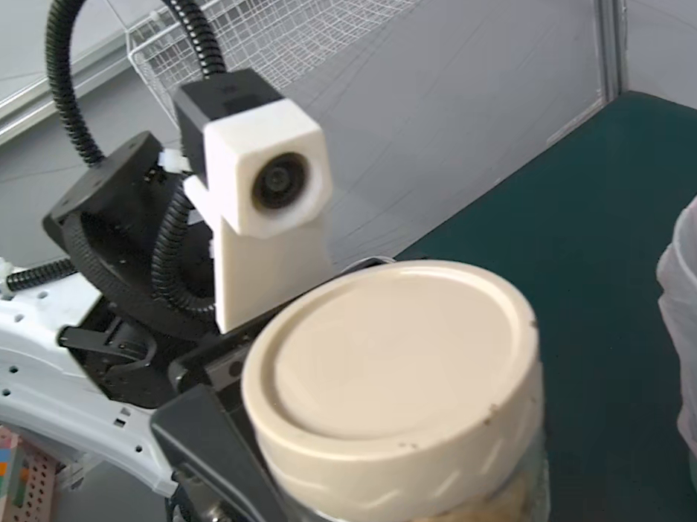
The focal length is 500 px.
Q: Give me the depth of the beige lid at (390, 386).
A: 0.123 m
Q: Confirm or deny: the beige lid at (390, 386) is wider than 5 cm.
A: yes
